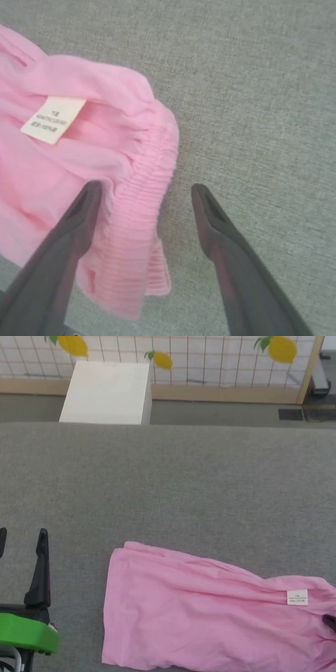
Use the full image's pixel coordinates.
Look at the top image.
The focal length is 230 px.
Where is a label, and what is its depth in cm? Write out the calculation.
Position in the image: (53, 119)
Edges: (36, 138), (70, 97)
Apparent span = √((70 − 36)² + (138 − 97)²) = 53 px
True span ≈ 3.1 cm
Distance from the camera = focal length × true span ÷ apparent span = 230 × 3.1 ÷ 53 = 13.5 cm
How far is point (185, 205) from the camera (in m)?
0.141
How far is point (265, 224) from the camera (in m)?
0.129
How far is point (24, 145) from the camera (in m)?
0.143
